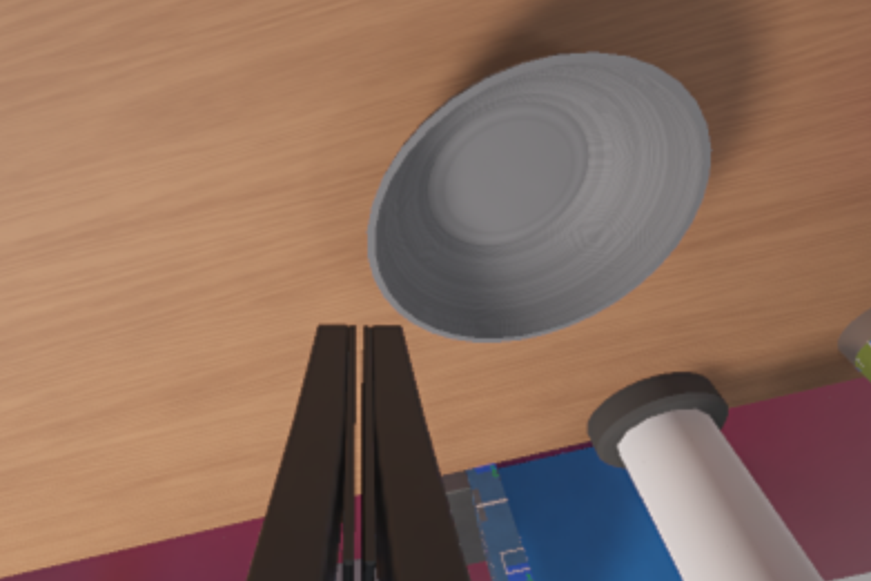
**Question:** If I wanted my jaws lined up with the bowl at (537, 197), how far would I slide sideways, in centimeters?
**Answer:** right 8.0 cm

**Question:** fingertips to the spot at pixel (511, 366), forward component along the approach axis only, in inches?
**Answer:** 6.9 in

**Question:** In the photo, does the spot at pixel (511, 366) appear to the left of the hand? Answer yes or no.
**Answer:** no

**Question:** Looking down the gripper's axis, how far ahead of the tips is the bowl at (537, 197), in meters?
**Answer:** 0.158 m

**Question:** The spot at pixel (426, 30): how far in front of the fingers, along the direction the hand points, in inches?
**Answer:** 5.8 in

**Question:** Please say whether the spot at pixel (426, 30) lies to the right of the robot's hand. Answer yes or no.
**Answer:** yes

